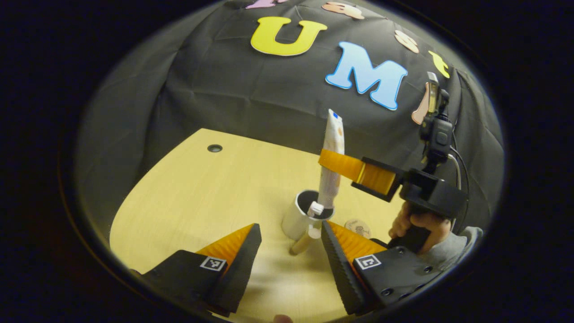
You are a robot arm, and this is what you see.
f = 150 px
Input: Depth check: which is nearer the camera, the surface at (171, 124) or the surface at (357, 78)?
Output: The surface at (357, 78).
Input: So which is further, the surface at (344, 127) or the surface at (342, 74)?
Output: The surface at (344, 127).
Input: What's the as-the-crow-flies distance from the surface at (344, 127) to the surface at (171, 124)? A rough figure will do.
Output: 100 cm.
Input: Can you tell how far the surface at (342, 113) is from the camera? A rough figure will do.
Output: 62 cm.
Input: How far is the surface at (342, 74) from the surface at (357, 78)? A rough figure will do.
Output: 8 cm.
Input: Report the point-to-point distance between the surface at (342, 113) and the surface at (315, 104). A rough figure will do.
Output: 14 cm.
